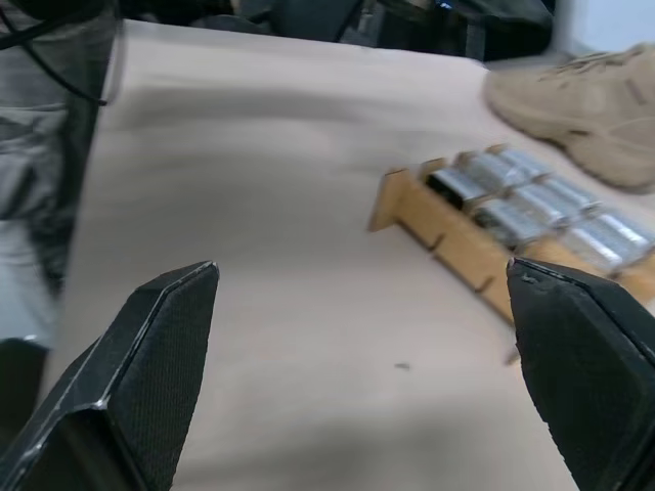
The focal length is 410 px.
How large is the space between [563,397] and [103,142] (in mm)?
366

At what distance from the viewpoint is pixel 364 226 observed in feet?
1.070

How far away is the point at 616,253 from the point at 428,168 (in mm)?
148

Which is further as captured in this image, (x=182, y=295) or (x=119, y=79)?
(x=119, y=79)

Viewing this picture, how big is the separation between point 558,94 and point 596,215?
24.0cm

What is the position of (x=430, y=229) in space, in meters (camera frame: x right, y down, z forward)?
(0.080, -0.010, 0.301)

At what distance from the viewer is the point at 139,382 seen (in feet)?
0.203

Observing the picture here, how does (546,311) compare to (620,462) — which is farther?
(546,311)

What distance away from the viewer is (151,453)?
64 millimetres

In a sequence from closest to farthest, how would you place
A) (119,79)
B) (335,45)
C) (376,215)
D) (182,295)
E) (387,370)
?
(182,295), (387,370), (376,215), (119,79), (335,45)

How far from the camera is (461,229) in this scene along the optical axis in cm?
28.6

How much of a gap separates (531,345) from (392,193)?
0.225 m

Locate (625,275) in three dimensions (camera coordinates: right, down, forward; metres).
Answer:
(0.208, 0.023, 0.275)

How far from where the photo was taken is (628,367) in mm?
59

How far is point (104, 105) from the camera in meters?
0.379

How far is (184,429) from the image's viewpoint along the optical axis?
0.077 meters

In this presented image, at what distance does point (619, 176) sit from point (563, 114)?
9.6 centimetres

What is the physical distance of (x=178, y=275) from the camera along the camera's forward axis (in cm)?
8.5

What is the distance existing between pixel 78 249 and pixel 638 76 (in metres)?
0.552

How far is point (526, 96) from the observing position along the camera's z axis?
0.509 meters

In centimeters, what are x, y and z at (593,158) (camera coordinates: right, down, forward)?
(30.8, -9.7, 45.8)

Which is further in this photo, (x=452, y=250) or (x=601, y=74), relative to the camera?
(x=601, y=74)

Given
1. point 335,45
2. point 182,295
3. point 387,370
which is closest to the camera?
point 182,295
